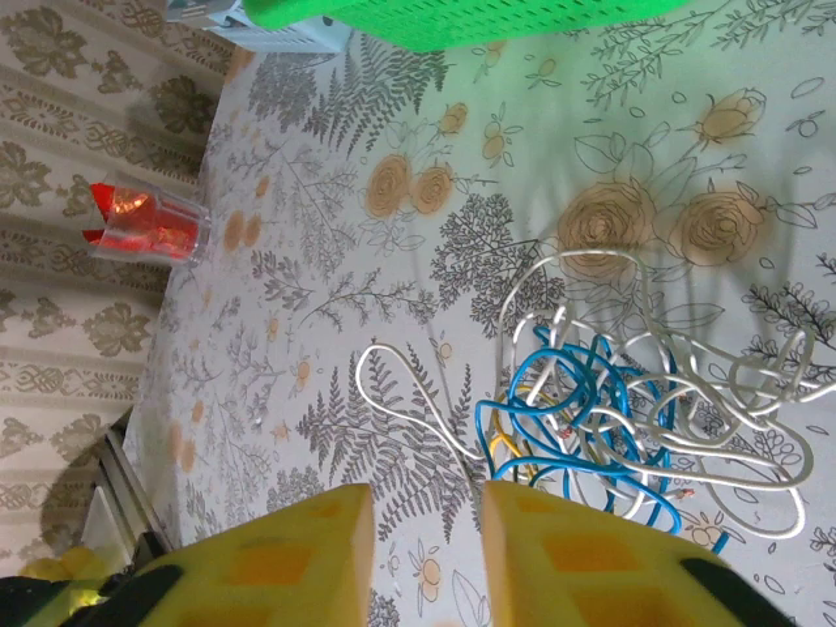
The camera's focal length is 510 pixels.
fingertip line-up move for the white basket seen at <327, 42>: 66 mm left / 94 mm up
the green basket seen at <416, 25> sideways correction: 2 mm left
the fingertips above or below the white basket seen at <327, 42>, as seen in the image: below
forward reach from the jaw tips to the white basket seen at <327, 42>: 341 mm
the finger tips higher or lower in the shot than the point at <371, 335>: lower
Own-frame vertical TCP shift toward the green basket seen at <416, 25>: up
